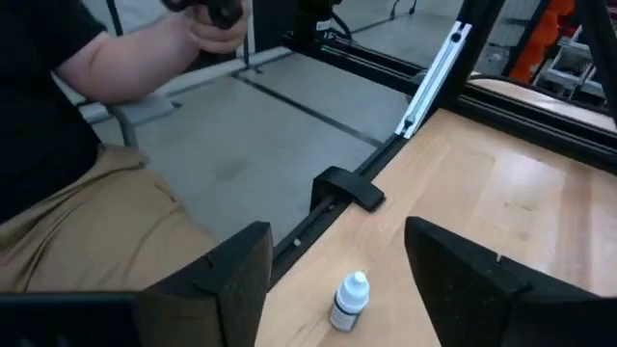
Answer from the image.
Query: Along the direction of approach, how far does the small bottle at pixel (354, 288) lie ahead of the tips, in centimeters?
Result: About 4.0 cm.
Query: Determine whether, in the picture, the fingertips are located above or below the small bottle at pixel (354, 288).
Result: Above.
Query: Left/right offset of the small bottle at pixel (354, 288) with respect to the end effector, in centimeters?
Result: 1.3 cm right.
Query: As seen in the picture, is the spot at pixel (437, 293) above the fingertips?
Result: No.
